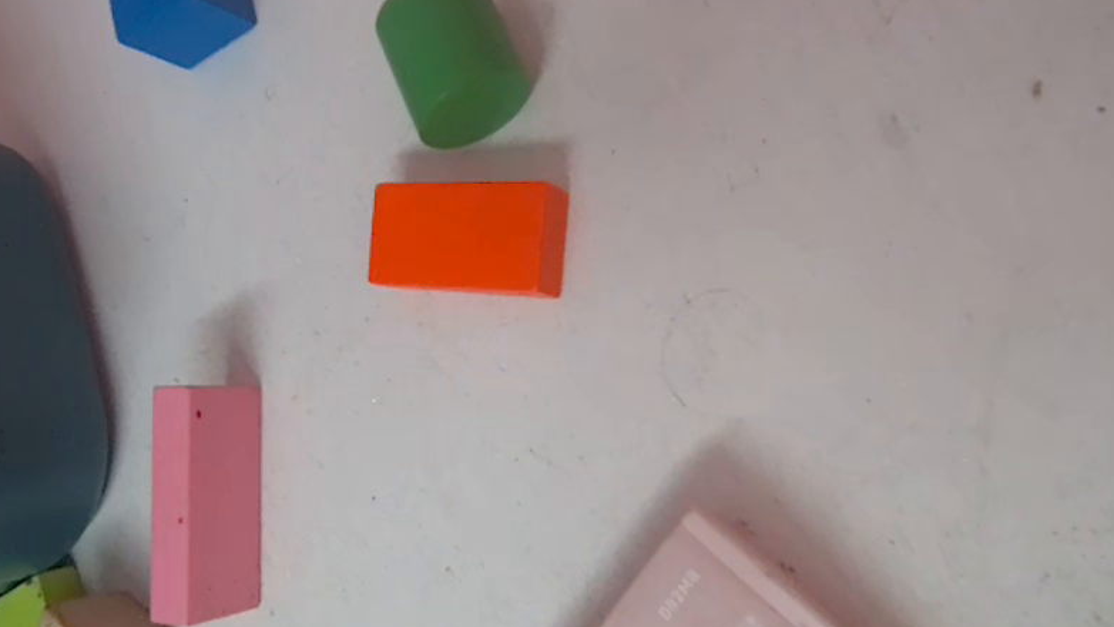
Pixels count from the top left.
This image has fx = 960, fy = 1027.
### Does the pink bar located at (x=208, y=418) stretch wider than 0.019 metres? Write 1 for yes and 0 for no.
1

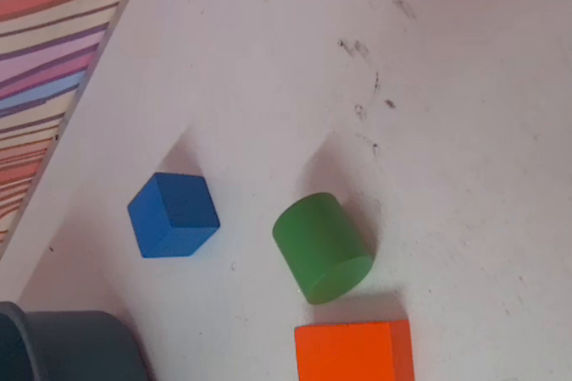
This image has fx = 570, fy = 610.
### Does the green cylinder located at (x=324, y=249) stretch wider than 0.01 metres? Write 1 for yes and 0 for no.
1

